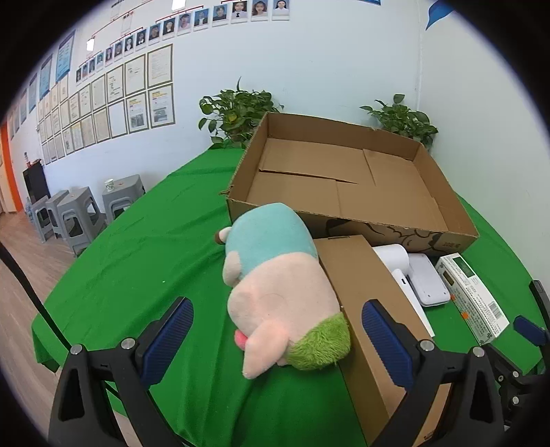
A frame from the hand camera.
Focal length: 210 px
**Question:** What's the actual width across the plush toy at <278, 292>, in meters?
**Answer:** About 0.086 meters

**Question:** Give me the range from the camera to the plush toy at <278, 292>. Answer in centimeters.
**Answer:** About 15.6 centimeters

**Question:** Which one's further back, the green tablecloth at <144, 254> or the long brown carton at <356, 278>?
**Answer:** The green tablecloth

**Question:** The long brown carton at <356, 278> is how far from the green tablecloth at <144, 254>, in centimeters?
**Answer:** About 31.4 centimeters

